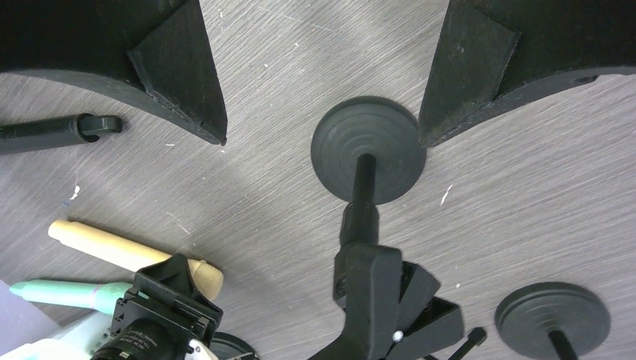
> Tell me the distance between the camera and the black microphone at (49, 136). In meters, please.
0.337 m
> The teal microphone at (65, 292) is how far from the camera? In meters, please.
0.471 m
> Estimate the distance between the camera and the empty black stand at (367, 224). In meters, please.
0.198 m
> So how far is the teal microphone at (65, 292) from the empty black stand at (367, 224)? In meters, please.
0.505 m
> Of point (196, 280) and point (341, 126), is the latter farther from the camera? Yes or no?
No
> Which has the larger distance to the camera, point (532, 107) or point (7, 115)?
Point (7, 115)
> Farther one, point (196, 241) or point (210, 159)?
Point (196, 241)
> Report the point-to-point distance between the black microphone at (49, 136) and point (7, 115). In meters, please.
0.089 m
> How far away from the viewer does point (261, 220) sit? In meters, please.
0.379 m
